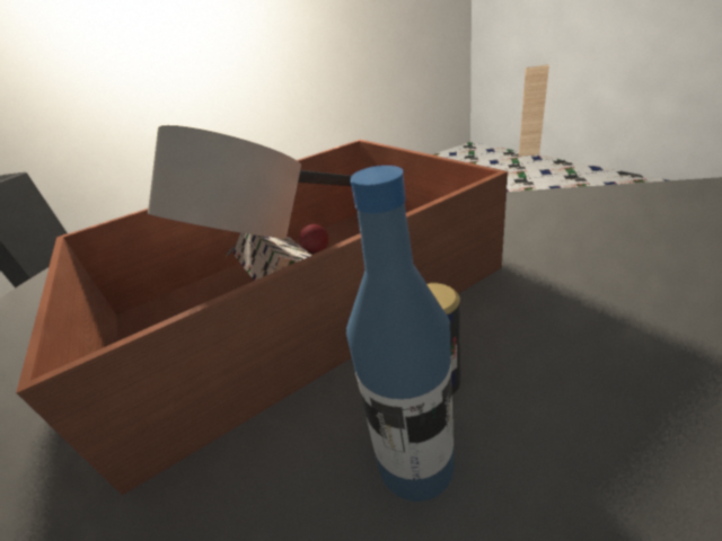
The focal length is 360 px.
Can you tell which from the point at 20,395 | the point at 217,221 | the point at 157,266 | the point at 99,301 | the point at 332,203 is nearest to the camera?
the point at 20,395

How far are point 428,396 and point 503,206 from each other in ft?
1.280

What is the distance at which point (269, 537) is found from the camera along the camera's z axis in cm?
33.3

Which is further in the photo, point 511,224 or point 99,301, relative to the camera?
point 511,224

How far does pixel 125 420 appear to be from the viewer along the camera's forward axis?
35.7 cm

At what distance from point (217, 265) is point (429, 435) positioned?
600mm

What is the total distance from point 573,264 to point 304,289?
17.95 inches

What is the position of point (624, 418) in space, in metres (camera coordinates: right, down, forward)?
(0.270, 0.152, 0.372)

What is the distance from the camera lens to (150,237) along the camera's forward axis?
26.07 inches

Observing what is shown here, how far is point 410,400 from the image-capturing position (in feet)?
0.845

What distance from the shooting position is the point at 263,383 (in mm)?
434

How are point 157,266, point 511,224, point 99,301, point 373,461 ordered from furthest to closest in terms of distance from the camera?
point 511,224 > point 157,266 > point 99,301 > point 373,461

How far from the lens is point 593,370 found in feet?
1.396

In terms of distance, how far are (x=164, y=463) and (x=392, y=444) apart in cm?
27.5

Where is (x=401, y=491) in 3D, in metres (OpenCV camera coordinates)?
(0.037, 0.205, 0.336)

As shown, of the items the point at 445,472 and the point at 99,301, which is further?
the point at 99,301

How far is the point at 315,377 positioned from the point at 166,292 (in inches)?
16.29

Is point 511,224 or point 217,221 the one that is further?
point 511,224

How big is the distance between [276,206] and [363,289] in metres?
0.303

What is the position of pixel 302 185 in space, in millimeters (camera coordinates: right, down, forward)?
(-126, -184, 785)

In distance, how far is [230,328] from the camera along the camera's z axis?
381 millimetres

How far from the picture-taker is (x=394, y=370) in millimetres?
241

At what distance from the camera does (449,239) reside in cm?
51.7
